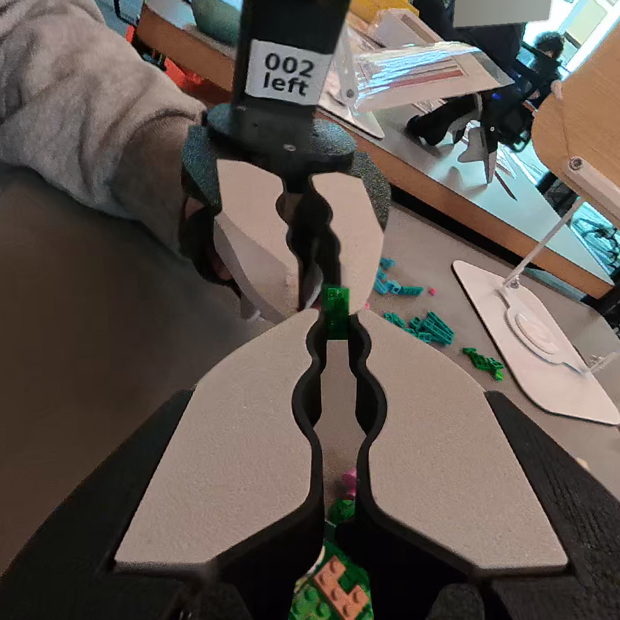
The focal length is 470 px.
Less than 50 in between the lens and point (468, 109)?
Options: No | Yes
Yes
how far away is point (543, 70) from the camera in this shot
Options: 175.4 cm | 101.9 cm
175.4 cm
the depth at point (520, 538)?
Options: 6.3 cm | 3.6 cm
6.3 cm
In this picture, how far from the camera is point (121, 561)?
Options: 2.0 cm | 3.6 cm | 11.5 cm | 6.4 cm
6.4 cm
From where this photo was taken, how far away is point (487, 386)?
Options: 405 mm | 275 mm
405 mm
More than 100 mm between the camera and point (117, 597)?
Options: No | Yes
No
